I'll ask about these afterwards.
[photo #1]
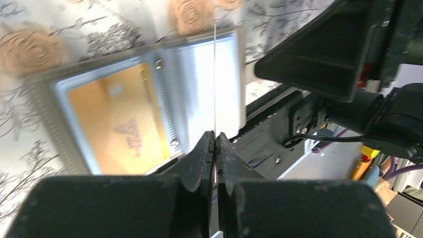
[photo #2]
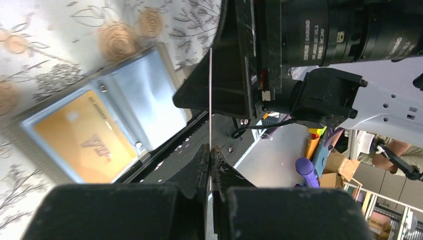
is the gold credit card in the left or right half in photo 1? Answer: left
